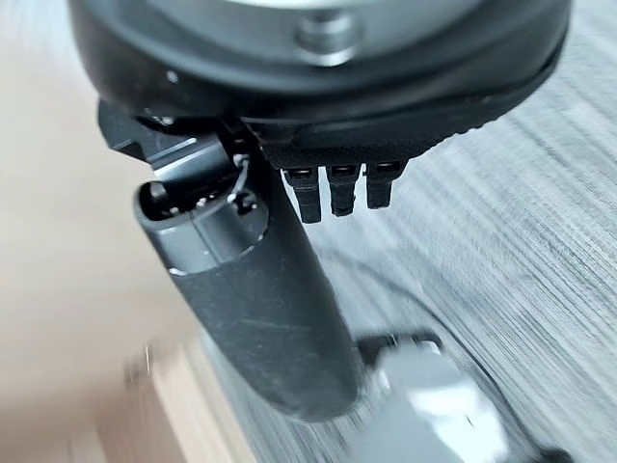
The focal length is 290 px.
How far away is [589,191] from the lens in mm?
427

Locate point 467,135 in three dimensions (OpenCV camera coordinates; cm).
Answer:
(27.3, -18.0, 50.2)

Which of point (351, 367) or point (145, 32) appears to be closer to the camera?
point (145, 32)

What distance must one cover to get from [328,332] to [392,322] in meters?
0.442

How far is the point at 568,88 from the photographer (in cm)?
44.8

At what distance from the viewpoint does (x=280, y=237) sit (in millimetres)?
77

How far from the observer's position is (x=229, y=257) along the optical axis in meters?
0.071

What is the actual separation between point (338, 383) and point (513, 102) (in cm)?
10.3

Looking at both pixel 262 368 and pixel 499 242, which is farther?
pixel 499 242

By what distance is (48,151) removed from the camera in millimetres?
231

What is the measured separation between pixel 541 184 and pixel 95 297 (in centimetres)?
62.9

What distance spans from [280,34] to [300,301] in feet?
0.216

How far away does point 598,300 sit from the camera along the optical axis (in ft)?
1.350

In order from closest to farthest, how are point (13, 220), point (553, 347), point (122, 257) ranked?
point (13, 220) < point (122, 257) < point (553, 347)

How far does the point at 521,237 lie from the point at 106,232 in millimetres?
556

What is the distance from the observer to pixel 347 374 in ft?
0.381

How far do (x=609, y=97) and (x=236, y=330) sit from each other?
0.626 metres

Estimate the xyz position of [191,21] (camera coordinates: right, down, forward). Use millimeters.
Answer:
(-15, -27, 37)

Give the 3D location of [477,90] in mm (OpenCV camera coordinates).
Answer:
(28, -25, 48)

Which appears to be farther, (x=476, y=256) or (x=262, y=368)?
(x=476, y=256)

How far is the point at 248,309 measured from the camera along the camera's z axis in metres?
0.081

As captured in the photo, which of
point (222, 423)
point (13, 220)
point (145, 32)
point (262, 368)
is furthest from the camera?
point (222, 423)

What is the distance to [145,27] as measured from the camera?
0.121 ft
